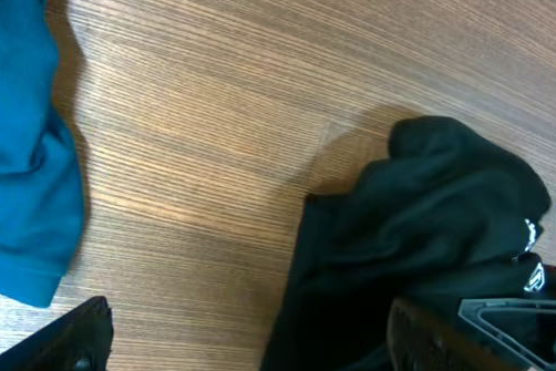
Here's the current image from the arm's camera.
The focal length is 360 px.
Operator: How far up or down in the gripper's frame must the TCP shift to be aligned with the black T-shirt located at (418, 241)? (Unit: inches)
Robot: 2.7 inches down
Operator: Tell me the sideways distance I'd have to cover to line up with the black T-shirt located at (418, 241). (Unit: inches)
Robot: 4.5 inches to the right
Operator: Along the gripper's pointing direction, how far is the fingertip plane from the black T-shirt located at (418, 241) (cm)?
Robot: 13.3 centimetres
